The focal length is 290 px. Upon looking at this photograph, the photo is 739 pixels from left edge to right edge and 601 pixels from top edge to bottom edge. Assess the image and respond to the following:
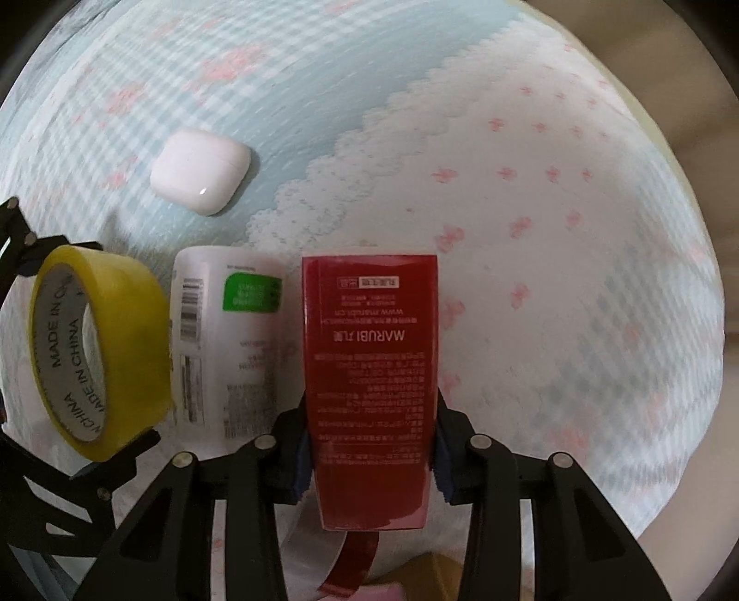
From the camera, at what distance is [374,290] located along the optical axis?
0.083m

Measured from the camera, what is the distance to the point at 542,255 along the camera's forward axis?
14.5cm

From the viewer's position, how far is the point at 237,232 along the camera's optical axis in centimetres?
12.9

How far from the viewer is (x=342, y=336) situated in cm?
8.4

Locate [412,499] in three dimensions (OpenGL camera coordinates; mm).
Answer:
(15, -67, -87)

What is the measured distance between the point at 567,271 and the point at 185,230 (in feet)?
0.750

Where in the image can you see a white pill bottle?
(226, 342)

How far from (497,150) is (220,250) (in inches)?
6.51

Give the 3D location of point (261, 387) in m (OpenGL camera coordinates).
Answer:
(-0.047, -0.031, -0.112)

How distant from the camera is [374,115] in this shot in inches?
5.30

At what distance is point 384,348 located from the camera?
0.084 m

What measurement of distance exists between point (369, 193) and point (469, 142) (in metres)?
0.075

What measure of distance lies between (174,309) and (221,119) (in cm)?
12.4

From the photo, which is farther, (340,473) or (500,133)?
(500,133)

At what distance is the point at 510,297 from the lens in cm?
14.2

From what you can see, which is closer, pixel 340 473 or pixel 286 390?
pixel 340 473

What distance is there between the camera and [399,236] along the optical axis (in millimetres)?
135

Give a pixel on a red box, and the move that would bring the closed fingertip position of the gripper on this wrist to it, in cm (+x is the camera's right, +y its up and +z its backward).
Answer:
(369, 351), offset (-0.1, 2.6, 4.5)
